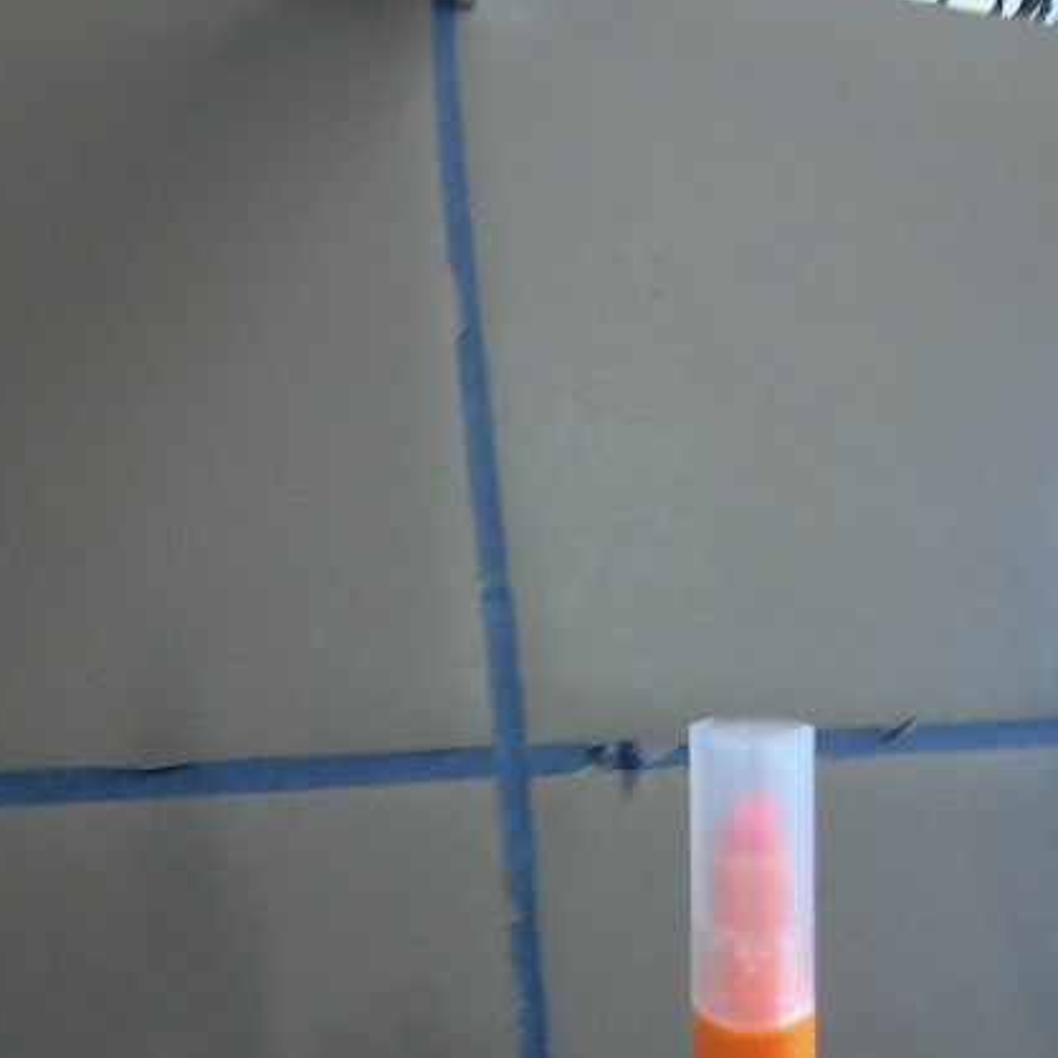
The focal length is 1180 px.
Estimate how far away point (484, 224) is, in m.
0.42
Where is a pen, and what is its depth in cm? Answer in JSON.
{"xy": [750, 763], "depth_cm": 14.8}
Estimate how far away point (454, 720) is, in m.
0.34
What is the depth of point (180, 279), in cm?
37.9
